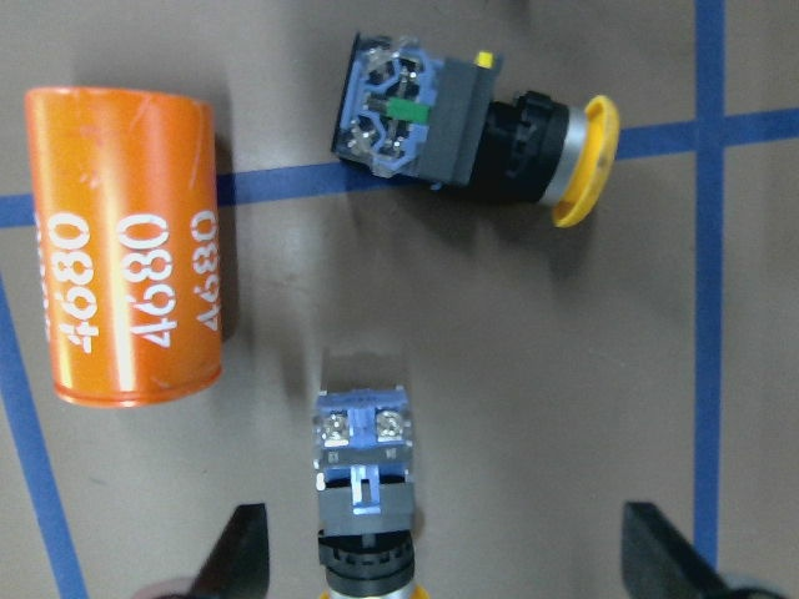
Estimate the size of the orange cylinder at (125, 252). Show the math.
Real size ≈ 7.9 cm
Edges: (117, 89), (134, 404)
Size in pixels = sqrt((134 - 117)^2 + (404 - 89)^2) = 315 px
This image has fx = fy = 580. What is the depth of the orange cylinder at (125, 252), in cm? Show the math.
Distance = focal length * real size / size in pixels = 580 * 7.9 / 315 = 14.5 cm
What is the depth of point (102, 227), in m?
0.140
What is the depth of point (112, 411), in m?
0.197
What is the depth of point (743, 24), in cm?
18.5
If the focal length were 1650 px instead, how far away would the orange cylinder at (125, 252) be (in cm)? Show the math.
Distance = focal length * real size / size in pixels = 1650 * 7.9 / 315 = 41.4 cm
